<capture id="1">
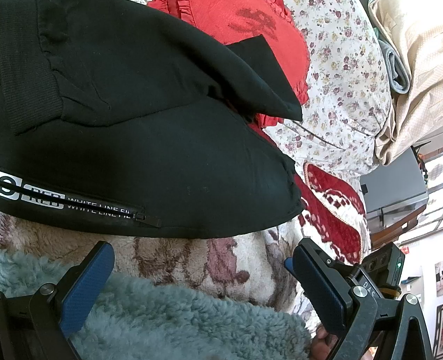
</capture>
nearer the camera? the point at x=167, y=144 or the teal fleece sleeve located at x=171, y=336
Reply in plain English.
It looks like the teal fleece sleeve located at x=171, y=336 is nearer.
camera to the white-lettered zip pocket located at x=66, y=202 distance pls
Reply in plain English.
Maybe 4.6 inches.
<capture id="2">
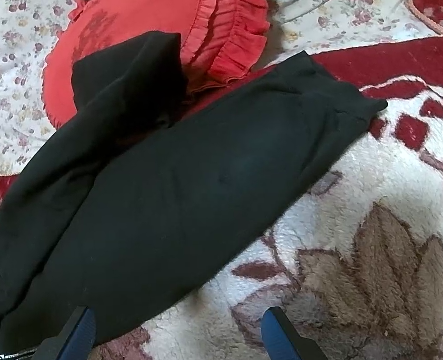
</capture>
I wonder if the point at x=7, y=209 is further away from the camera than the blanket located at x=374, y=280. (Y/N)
Y
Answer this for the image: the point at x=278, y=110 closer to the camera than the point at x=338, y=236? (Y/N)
N
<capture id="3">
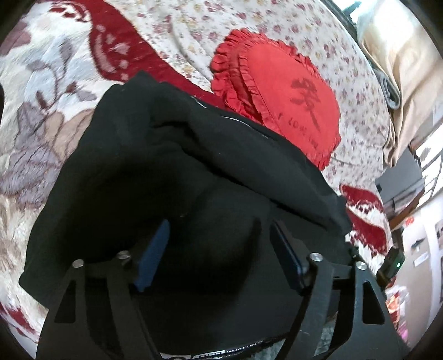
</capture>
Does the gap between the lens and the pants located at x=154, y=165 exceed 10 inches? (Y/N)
N
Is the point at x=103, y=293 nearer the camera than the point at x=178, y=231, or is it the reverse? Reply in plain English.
Going with the point at x=103, y=293.
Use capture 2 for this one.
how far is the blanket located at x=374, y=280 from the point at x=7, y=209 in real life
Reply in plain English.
It comes to 15.1 inches.
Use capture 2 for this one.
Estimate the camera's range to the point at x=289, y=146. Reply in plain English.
It's roughly 7.4 inches from the lens.
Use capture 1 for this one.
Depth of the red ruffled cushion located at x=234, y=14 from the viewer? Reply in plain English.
About 12.5 inches.
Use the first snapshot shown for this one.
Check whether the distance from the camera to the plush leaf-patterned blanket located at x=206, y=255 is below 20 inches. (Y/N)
Y
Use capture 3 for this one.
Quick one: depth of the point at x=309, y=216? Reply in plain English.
That's 8.0 inches.
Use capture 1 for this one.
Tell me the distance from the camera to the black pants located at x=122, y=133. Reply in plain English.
Roughly 6.3 inches.
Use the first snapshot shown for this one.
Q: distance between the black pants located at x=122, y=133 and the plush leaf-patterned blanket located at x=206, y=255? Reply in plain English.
Around 5.6 inches, point to point.
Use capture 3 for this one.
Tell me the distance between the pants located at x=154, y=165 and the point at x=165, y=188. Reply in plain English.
Roughly 0.8 inches in a straight line.
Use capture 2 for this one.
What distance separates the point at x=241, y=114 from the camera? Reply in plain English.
Close to 9.5 inches.
